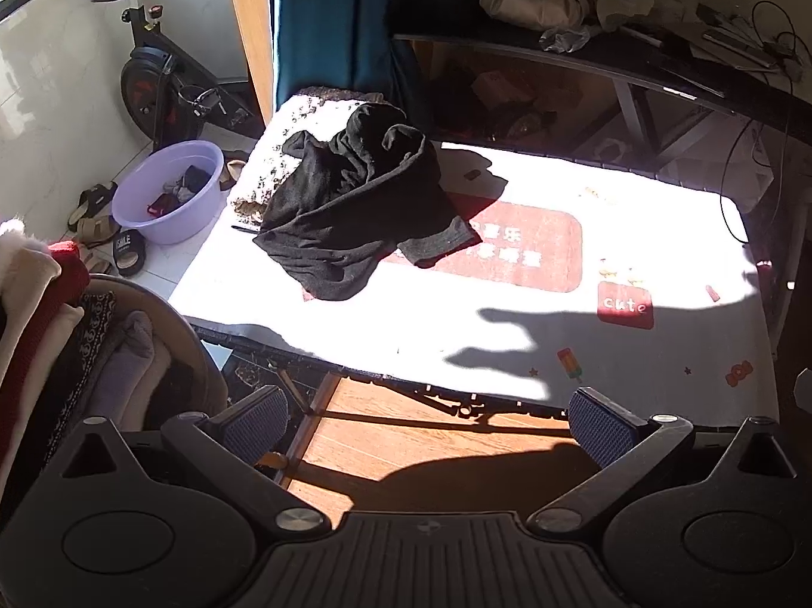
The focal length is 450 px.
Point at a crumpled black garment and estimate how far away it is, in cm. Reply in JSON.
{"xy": [354, 201], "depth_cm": 65.4}
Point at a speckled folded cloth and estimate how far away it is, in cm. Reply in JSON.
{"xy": [283, 141], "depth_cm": 71.5}
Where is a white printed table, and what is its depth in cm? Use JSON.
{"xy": [545, 356], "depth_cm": 57.3}
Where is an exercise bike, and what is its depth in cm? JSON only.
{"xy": [150, 87], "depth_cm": 133.0}
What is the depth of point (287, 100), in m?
0.83
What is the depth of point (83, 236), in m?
1.32
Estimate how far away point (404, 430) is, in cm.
100.9
